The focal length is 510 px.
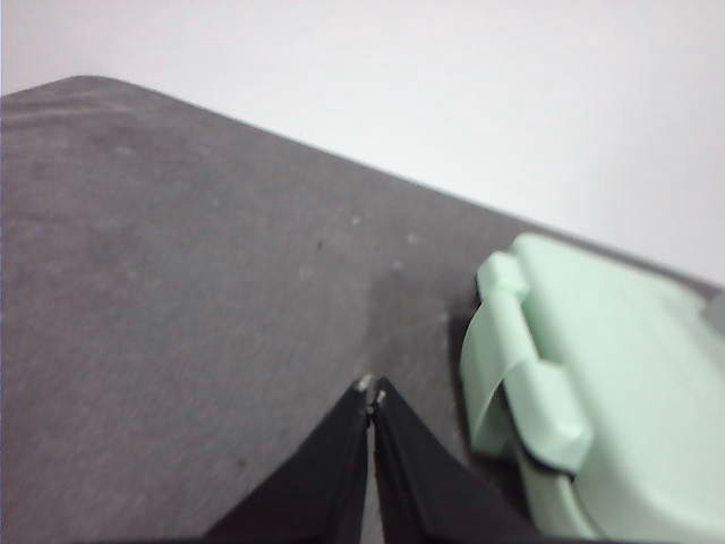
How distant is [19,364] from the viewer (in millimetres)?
257

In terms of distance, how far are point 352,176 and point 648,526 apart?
522mm

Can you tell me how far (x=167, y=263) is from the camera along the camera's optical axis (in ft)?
1.204

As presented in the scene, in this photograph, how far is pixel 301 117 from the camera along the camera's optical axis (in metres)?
0.687

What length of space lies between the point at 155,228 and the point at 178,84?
0.351 m

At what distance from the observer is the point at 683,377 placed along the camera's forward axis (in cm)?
28.1

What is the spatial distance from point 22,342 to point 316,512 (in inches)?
10.36

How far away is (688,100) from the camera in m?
0.659

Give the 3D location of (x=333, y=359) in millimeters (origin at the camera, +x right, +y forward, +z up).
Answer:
(-25, 338, -57)

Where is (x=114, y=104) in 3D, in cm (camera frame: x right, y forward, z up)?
(-29.2, 59.0, 19.2)

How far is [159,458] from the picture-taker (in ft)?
0.784

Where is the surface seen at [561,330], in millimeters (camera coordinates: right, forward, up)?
(107, 291, -33)

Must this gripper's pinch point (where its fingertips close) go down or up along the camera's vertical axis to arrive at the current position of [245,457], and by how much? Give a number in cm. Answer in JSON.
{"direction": "down", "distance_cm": 6.1}

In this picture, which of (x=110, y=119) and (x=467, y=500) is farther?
(x=110, y=119)

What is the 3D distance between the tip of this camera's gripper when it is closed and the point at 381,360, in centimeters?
23.2

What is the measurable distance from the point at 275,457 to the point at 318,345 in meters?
0.097

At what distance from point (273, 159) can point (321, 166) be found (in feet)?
0.202

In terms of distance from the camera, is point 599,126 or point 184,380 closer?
point 184,380

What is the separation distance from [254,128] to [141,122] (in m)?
0.154

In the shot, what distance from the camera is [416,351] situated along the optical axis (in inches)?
14.79

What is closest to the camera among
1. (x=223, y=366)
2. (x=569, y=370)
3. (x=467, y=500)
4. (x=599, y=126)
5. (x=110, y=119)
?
(x=467, y=500)

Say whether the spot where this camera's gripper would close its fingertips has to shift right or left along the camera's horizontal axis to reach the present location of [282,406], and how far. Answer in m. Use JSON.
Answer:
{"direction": "left", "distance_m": 0.051}

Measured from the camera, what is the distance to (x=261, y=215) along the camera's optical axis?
479 millimetres

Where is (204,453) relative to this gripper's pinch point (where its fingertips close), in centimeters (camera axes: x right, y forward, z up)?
(-8.1, 12.6, -5.8)

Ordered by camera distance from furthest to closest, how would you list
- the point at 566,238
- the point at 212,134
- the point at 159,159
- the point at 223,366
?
the point at 566,238 > the point at 212,134 > the point at 159,159 > the point at 223,366

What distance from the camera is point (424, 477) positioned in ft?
0.256

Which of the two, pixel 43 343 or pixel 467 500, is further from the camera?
pixel 43 343
